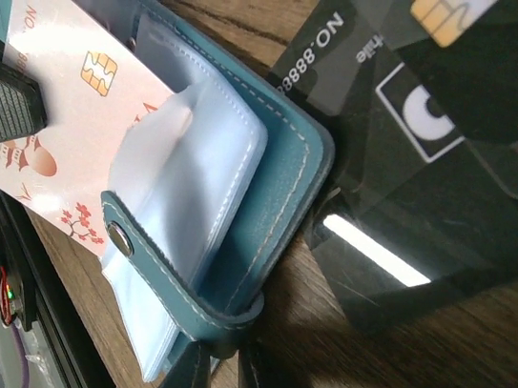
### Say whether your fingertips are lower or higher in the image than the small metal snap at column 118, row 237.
lower

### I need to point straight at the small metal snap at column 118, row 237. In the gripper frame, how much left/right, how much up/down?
left 2.7 centimeters, up 2.9 centimeters

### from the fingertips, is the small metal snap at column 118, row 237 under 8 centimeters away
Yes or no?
yes

